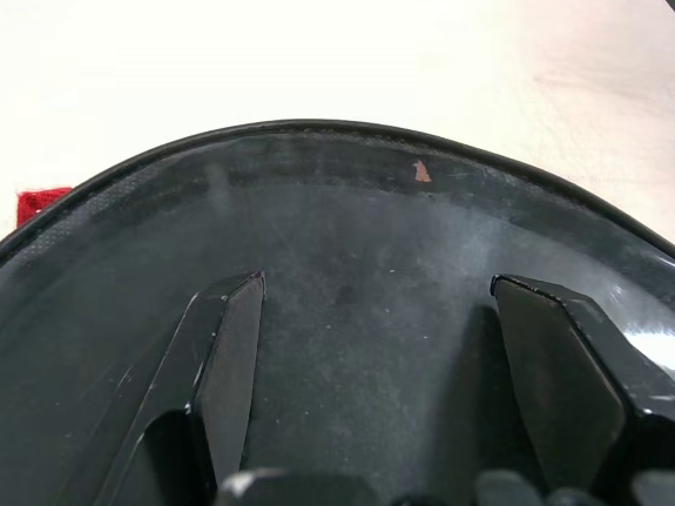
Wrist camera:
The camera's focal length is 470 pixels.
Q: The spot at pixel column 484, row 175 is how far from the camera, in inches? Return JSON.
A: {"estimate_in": 5.3}
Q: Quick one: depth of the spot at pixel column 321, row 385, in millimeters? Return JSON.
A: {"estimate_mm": 99}
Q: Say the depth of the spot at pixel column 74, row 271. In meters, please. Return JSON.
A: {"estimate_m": 0.114}
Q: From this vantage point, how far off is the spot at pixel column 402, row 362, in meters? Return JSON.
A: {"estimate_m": 0.103}
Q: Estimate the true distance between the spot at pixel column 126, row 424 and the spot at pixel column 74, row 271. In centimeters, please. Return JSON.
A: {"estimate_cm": 7.0}
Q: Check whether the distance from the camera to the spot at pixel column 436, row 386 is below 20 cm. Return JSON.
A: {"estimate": true}
